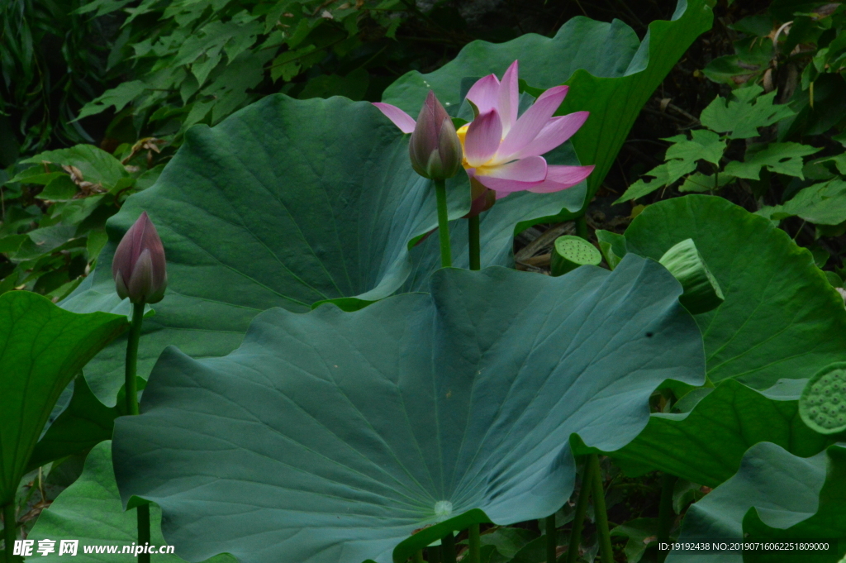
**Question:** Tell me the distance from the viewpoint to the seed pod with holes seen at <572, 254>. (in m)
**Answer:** 1.224

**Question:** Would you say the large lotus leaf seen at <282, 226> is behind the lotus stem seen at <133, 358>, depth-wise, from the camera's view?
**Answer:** yes

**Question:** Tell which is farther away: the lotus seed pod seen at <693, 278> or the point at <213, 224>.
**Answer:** point at <213, 224>

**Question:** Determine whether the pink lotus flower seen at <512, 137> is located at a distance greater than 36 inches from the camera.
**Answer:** yes

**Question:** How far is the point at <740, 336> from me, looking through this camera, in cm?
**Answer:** 128.2

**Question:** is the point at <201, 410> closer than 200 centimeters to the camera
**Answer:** yes

